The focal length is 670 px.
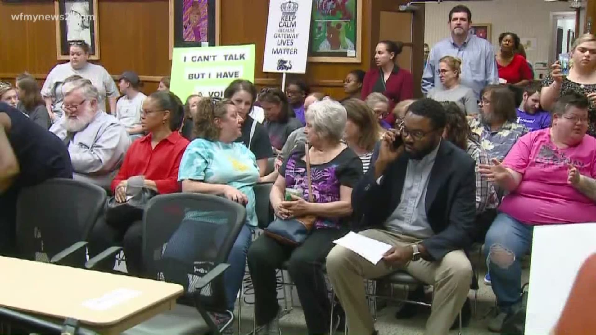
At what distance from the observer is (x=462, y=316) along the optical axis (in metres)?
3.78

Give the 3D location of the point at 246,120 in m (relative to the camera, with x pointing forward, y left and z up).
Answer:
(4.60, 0.36, 0.33)

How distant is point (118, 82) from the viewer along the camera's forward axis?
8.75 meters

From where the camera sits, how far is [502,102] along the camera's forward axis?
439 cm

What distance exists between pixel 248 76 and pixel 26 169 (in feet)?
9.52

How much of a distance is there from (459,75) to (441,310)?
2.74 meters

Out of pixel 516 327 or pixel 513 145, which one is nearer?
pixel 516 327

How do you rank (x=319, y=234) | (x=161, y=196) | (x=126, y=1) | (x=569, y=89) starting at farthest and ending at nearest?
(x=126, y=1) > (x=569, y=89) > (x=319, y=234) > (x=161, y=196)

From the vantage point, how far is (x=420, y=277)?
10.6 feet

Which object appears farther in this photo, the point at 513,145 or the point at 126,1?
the point at 126,1

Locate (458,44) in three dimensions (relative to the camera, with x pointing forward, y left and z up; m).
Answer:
(5.74, -1.38, 1.06)

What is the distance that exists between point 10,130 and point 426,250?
217cm

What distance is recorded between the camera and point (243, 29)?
8.07 m

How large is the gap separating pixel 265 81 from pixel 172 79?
5.63 ft

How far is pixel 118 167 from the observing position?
173 inches

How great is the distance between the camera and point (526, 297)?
3.26 metres

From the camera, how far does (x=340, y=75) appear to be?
7559 mm

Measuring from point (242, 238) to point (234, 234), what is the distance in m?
0.84

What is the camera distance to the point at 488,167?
11.7 ft

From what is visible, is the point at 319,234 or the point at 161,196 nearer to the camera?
the point at 161,196

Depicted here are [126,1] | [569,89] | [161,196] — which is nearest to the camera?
[161,196]

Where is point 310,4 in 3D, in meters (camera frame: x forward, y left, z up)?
(7.28, -0.14, 1.78)

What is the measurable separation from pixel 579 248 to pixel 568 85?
7.64ft
